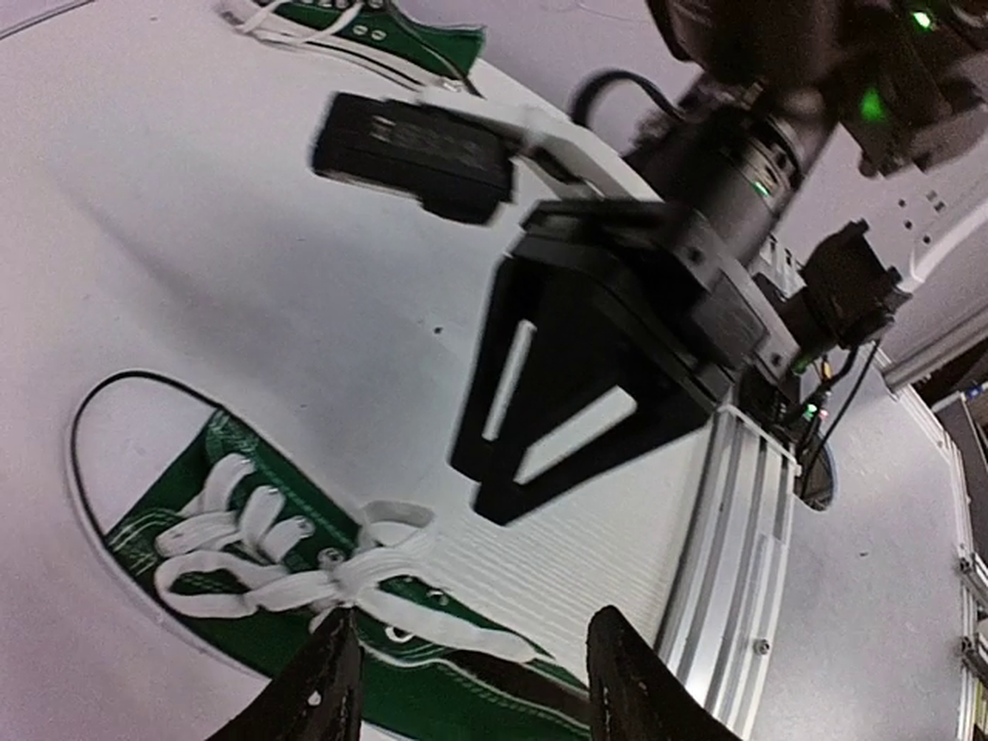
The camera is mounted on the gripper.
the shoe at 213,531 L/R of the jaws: left
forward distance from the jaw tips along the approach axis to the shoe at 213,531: 5.8 cm
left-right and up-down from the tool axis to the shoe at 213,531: 9.4 cm to the left, 3.7 cm down
